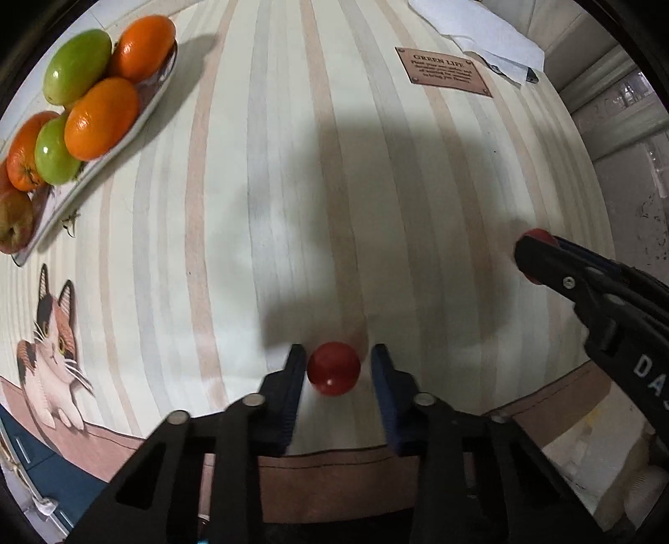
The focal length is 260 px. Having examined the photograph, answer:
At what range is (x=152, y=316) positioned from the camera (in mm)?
129

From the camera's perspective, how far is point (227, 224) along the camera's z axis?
0.132 meters

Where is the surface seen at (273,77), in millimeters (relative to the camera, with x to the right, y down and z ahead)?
(-45, -146, 135)

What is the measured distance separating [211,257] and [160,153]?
9.3cm

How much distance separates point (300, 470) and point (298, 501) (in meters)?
0.033

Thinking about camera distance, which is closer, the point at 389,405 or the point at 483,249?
the point at 389,405

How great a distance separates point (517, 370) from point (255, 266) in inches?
6.99

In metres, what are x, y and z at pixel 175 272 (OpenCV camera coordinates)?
(-0.095, -0.007, 0.130)

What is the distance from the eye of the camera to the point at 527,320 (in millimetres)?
135

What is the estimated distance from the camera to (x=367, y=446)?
0.130m

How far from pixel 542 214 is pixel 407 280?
123 millimetres

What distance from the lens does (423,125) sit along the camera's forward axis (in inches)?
5.36

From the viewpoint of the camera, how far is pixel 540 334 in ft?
0.443

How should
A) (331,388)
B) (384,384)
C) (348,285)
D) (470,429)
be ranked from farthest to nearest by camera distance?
(348,285), (331,388), (384,384), (470,429)

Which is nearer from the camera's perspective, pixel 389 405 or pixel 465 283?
pixel 389 405

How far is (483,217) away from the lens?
136mm

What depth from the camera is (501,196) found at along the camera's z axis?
137mm

